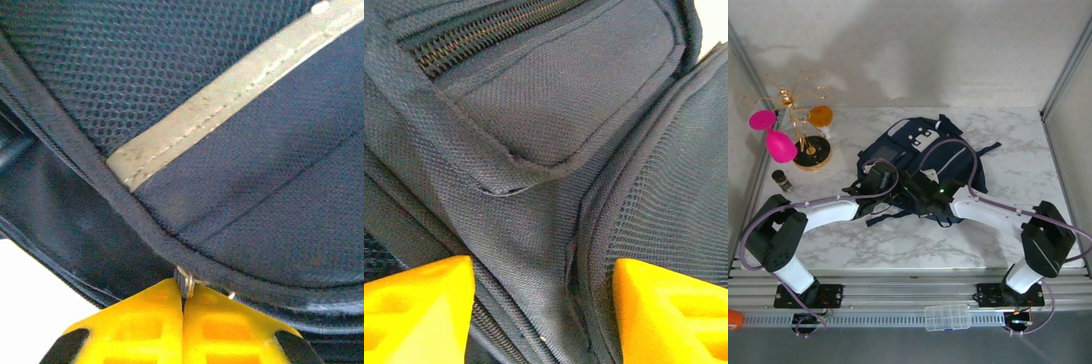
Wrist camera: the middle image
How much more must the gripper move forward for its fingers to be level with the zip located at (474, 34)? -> ~1.2 in
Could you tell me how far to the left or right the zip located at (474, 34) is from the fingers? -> 0.8 in left
